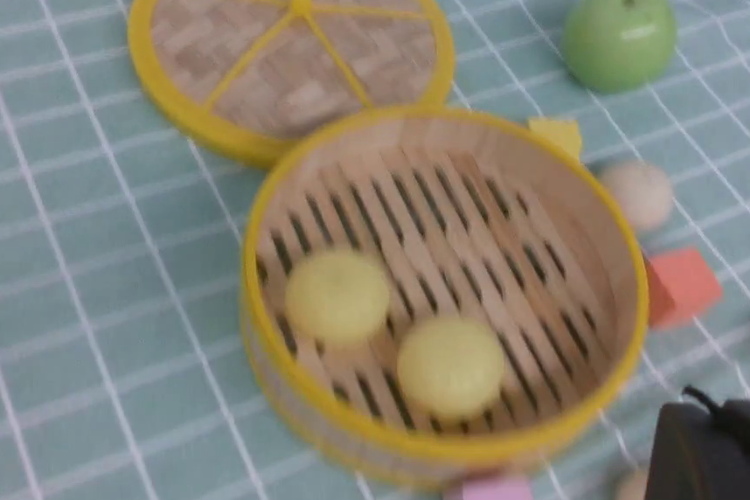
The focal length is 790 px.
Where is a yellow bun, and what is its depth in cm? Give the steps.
Location: (336, 290)
Endpoints: (285, 297), (389, 297)
Span in pixels = 389 − 285 = 104 px
True span ≈ 5.5 cm
Distance = focal length × true span / span in pixels = 790 × 5.5 / 104 = 41.8 cm
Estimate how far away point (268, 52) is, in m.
0.534
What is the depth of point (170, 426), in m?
0.412
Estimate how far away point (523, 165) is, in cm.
49.6
